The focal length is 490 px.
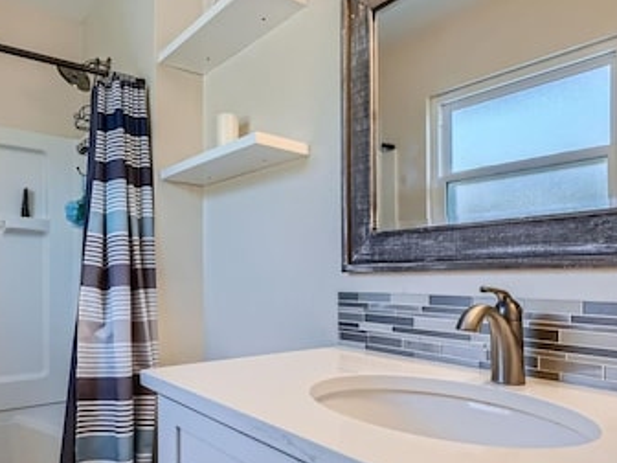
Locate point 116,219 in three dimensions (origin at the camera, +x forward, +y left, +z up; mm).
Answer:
(1565, 639, 36)

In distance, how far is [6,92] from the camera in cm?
220

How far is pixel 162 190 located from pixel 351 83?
2.61ft

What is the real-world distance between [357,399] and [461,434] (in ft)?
0.62

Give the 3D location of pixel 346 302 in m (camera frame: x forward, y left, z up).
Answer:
(1.25, -0.09, -0.18)

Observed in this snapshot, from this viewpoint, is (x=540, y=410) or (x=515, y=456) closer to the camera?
(x=515, y=456)

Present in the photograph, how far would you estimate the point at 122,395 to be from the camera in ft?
4.80

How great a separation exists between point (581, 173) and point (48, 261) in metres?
2.16

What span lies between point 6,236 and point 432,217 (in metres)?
1.94

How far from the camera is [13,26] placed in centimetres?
228

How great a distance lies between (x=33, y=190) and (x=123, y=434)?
134 centimetres

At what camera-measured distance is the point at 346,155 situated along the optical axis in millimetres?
1270

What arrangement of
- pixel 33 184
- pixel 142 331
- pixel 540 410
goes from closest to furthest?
pixel 540 410, pixel 142 331, pixel 33 184

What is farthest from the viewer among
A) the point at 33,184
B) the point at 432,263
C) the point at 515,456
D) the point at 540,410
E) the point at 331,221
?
the point at 33,184

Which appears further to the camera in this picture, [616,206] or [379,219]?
[379,219]

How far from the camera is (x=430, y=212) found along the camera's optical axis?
44.0 inches

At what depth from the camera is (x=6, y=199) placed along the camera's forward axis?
2.12m

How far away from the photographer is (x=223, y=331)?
1666 millimetres

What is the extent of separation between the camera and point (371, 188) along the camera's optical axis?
1.21m

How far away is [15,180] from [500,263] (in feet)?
6.93

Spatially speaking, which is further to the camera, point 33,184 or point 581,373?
point 33,184

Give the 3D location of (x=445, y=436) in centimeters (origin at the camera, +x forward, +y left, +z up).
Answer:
(89, -24, -37)

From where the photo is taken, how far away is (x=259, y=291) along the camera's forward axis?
1520 mm
